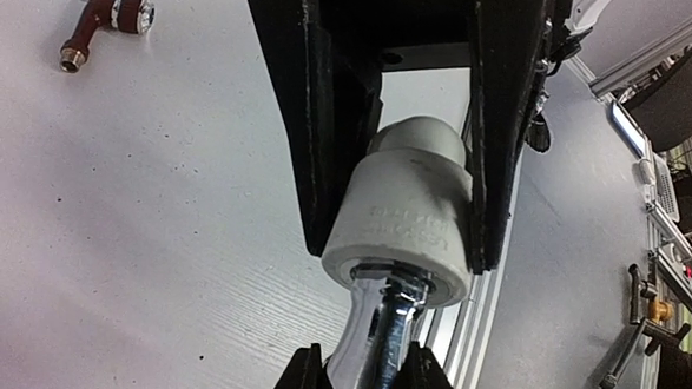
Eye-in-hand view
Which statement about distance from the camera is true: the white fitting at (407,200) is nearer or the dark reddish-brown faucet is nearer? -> The white fitting is nearer
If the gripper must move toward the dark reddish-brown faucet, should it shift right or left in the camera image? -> Left
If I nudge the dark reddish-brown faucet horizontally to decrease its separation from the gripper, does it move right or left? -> Right
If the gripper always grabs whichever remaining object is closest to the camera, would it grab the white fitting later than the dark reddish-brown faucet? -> No
